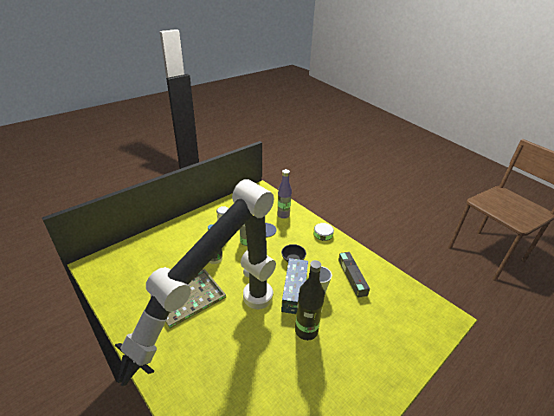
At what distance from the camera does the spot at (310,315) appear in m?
1.05 meters
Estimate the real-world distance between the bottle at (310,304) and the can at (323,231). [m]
0.52 meters
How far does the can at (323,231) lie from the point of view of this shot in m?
1.50 meters
